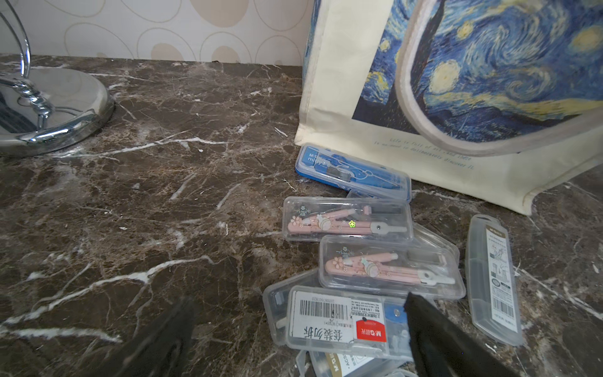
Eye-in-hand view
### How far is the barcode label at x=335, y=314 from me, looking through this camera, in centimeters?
17 cm or so.

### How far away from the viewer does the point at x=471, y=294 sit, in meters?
Somewhere near 0.22 m.

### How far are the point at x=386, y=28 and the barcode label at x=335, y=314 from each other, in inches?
Approximately 9 in.

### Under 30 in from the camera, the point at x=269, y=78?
Yes.

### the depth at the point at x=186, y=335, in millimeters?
Estimated at 89 mm.

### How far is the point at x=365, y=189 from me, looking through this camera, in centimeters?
27 cm.

